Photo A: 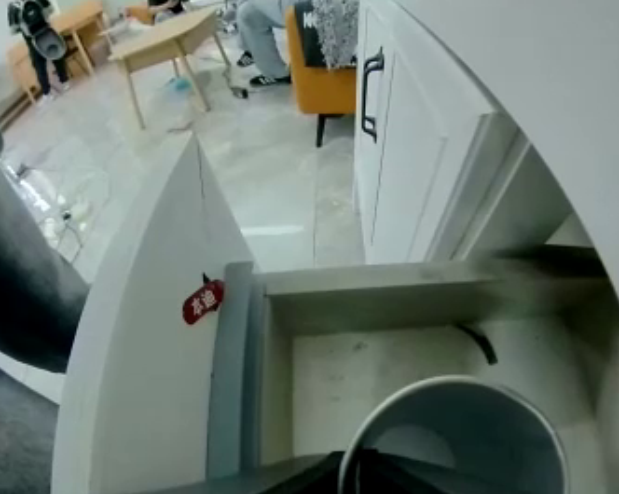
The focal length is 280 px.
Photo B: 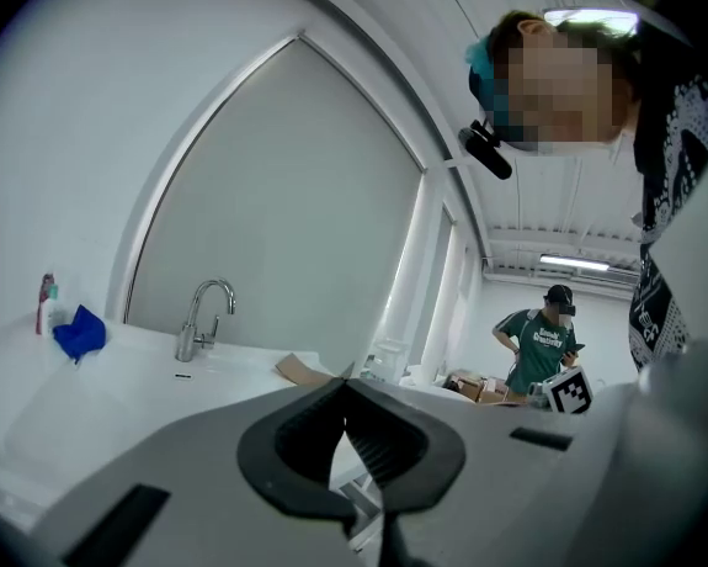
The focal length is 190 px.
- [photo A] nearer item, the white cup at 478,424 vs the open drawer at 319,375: The white cup.
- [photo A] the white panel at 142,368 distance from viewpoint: 6.6 cm.
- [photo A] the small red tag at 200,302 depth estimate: 10.2 cm.
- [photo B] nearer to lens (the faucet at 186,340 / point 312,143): The faucet at 186,340.
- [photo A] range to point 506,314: 15.1 cm.
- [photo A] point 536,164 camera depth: 10.0 cm.
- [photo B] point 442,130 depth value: 131.8 cm.
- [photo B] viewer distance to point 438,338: 217.7 cm.
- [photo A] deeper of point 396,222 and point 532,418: Point 396,222.
